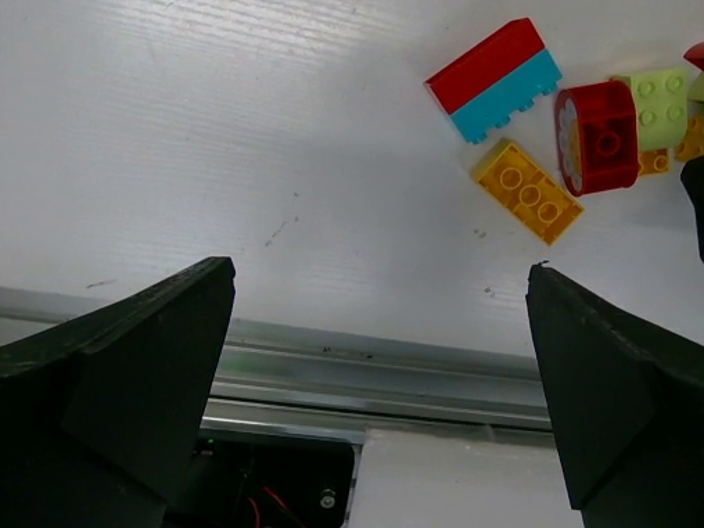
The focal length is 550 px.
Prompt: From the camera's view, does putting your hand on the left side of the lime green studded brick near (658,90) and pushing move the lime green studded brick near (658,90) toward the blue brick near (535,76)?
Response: no

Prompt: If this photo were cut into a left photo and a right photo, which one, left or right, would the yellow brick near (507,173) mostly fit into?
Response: right

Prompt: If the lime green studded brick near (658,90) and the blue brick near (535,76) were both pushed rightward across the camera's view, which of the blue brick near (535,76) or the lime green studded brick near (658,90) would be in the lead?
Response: the lime green studded brick

